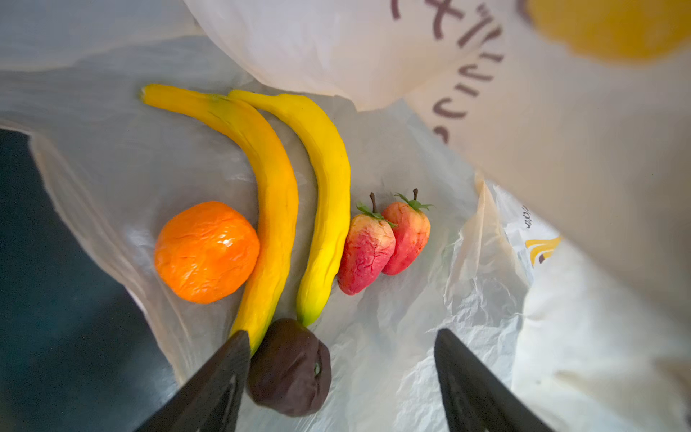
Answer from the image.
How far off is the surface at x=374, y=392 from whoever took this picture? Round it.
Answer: Approximately 0.23 meters
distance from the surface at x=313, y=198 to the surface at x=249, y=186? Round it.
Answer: Approximately 0.06 meters
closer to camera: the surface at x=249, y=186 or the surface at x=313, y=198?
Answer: The surface at x=249, y=186
